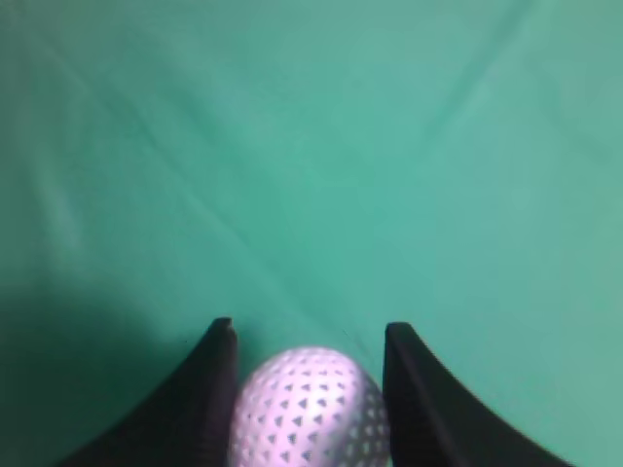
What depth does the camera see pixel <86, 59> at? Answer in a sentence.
I'd estimate 42.2 cm.
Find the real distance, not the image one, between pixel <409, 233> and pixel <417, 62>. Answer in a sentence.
I get 11.6 cm.
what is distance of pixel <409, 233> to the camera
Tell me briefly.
Approximately 28.9 cm.
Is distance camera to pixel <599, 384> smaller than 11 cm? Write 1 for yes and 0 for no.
0
